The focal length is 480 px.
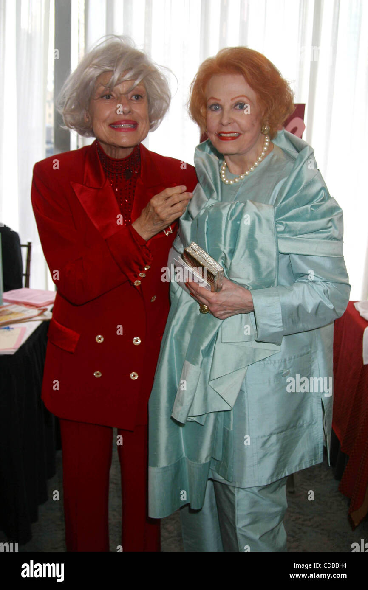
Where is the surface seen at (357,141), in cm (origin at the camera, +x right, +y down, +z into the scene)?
(123, -109, 344)

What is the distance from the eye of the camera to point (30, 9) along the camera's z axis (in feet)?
11.0

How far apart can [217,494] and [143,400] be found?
330 mm

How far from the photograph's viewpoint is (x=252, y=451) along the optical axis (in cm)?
120

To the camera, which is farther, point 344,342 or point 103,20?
point 103,20

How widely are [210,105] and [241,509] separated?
3.32 feet

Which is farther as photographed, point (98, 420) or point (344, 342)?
point (344, 342)

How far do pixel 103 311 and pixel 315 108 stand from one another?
2.71 metres

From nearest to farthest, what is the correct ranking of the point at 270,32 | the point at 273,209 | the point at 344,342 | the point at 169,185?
the point at 273,209 < the point at 169,185 < the point at 344,342 < the point at 270,32

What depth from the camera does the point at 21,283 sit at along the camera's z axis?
2766 mm

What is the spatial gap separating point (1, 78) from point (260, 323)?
10.3 ft

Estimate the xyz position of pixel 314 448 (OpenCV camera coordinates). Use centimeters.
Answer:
(35, 41, 128)

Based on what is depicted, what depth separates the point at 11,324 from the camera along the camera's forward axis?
2.09 metres

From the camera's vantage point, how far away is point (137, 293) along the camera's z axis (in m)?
1.36

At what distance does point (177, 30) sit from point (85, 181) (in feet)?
8.07

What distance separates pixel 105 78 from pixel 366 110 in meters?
2.69

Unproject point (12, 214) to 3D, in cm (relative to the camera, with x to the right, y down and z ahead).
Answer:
(-129, -61, 366)

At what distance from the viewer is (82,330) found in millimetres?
1374

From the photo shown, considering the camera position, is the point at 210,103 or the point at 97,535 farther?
the point at 97,535

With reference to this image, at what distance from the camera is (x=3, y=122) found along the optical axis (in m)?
3.49

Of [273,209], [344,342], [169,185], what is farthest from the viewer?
[344,342]

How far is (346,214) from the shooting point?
3549 mm

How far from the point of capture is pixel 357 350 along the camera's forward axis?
216 centimetres
